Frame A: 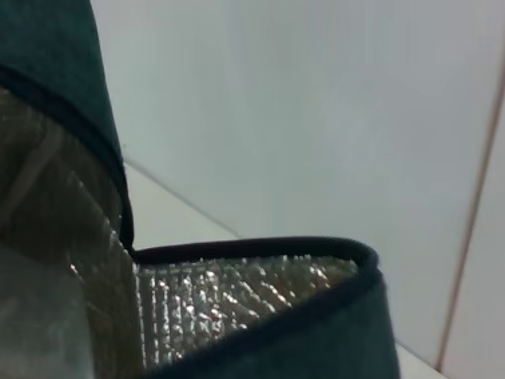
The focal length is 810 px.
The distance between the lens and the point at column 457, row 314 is 40.5 cm.
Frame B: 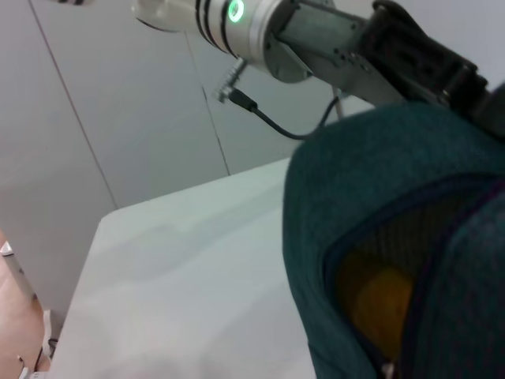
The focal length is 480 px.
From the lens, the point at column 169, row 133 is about 145.1 cm away.
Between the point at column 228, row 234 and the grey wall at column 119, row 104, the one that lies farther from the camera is the grey wall at column 119, row 104.
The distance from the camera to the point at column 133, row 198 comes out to 153.2 cm.
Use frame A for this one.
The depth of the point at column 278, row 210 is 47.9 cm.
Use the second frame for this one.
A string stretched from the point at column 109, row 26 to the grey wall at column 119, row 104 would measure 21.3 cm.
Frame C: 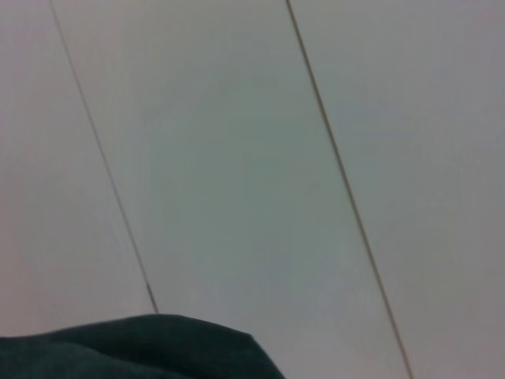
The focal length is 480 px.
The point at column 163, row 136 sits 57.2 cm from the camera.
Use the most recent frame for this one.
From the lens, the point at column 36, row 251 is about 84.0 cm away.
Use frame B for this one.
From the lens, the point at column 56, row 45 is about 131.3 cm away.
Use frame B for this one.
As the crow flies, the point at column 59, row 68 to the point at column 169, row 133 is 34.3 cm.
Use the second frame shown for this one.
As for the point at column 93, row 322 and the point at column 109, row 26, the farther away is the point at column 109, row 26.
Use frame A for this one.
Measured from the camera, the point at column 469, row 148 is 35.2 cm away.
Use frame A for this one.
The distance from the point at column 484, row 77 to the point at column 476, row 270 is 9.6 cm.
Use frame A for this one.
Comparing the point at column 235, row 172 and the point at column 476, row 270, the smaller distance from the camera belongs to the point at column 476, row 270.
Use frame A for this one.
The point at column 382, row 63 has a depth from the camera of 36.7 cm.
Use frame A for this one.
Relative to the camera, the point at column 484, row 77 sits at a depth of 33.0 cm.
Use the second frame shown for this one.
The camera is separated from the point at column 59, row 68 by 133.6 cm.
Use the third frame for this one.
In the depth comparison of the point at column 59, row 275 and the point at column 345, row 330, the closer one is the point at column 345, row 330.
